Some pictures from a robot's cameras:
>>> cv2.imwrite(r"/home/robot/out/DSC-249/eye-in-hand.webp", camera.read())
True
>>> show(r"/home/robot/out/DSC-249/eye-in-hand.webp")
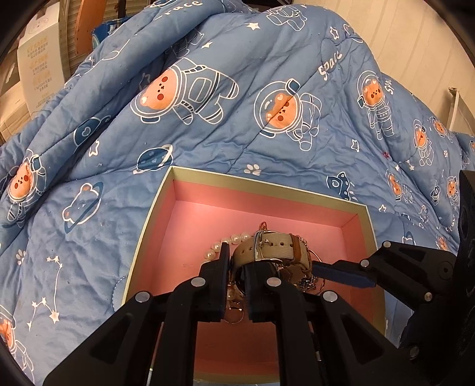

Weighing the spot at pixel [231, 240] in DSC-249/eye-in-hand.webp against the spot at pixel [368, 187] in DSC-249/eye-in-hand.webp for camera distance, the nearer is the spot at pixel [231, 240] in DSC-249/eye-in-hand.webp.
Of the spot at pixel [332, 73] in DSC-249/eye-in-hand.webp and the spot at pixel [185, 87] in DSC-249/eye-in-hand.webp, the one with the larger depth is the spot at pixel [332, 73] in DSC-249/eye-in-hand.webp.
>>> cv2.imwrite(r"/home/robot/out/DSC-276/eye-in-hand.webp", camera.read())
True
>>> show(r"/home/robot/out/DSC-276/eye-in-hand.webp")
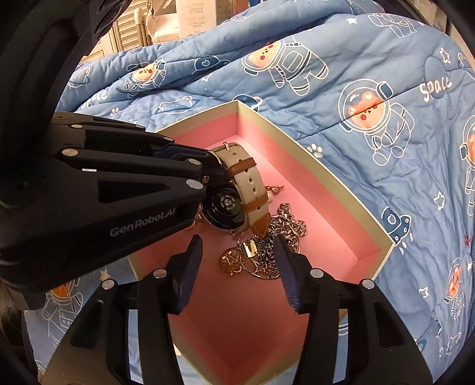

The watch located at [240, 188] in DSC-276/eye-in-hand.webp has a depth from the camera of 10 centimetres.
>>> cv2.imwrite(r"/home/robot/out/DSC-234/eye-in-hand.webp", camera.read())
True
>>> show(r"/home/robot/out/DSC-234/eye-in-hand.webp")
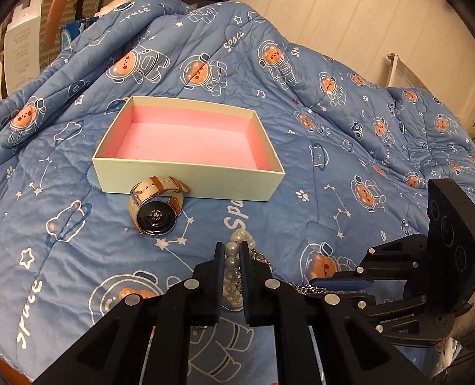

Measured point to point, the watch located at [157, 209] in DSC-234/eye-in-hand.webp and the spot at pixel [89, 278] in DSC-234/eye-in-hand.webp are 10 centimetres apart.
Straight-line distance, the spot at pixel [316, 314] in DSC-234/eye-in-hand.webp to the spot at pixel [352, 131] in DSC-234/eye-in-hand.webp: 57 centimetres.
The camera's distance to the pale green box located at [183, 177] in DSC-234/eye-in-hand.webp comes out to 18 centimetres.
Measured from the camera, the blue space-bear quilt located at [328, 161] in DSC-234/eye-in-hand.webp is 34 centimetres away.
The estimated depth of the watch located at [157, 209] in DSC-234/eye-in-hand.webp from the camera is 18 centimetres.
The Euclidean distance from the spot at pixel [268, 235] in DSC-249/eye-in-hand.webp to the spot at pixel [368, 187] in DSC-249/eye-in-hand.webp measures 26 centimetres.
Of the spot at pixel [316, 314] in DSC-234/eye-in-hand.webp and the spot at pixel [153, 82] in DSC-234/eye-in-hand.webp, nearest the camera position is the spot at pixel [316, 314] in DSC-234/eye-in-hand.webp.
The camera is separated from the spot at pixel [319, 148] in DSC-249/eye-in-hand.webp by 24 centimetres.
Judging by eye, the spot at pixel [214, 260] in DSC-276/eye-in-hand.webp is 14 centimetres from the camera.
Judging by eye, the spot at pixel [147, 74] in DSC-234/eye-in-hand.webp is 27 centimetres from the camera.
